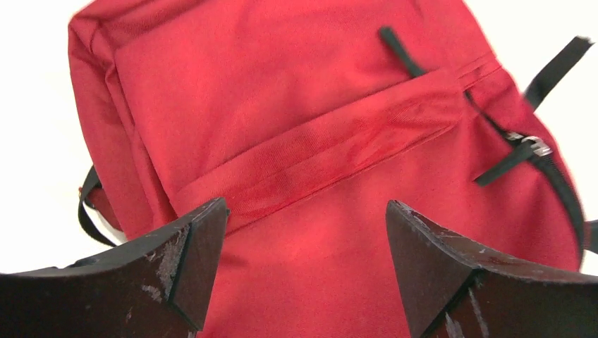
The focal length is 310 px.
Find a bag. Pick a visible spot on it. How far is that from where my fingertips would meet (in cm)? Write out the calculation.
Where the fingertips would meet: at (304, 208), depth ≈ 14.9 cm
Bag: at (310, 106), depth ≈ 21.5 cm
Forward = object depth − fingertip depth = 21.5 − 14.9 = 6.6 cm
Right of the fingertips ≈ 0.5 cm
Down from the fingertips ≈ -6.3 cm
Straight-line distance = √(forward² + right² + down²) = √(6.6² + 0.5² + (-6.3)²) = 9.1 cm
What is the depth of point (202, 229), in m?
0.11
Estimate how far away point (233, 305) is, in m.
0.24
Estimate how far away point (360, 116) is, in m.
0.21
